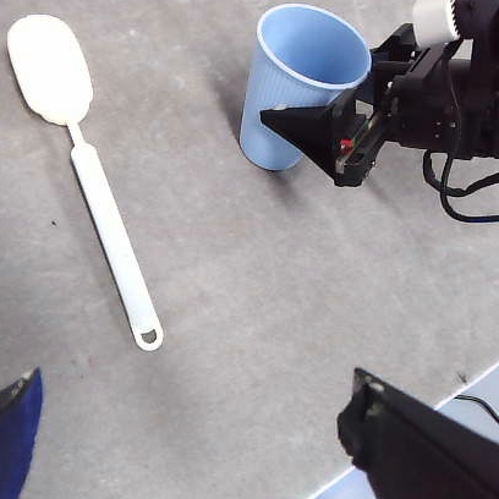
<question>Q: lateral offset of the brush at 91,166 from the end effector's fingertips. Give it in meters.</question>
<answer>Left by 0.078 meters</answer>
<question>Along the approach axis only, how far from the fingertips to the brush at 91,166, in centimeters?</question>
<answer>30.1 centimeters</answer>
